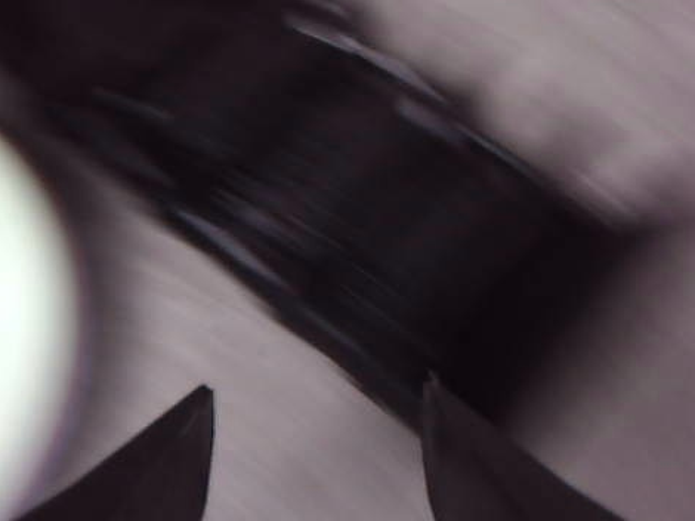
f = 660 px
### i need the depth for point (675, 6)
No need to be exact.
13 inches

### Give an estimate of the distance between point (675, 6) and point (51, 515). No need to be exact.
14 inches

### Please report the distance between the lens and point (51, 515). No need to be exact.
3 inches

### Please report the distance between the lens and point (599, 54). No need to be exact.
12 inches

### Depth reading at point (92, 326)? No need to be exact.
10 inches

### Judging from the image, how far is point (167, 502) from point (513, 432)? No need to be exact.
8 inches

### How much distance separates the camera from point (167, 502)? No need to be exact.
4 inches

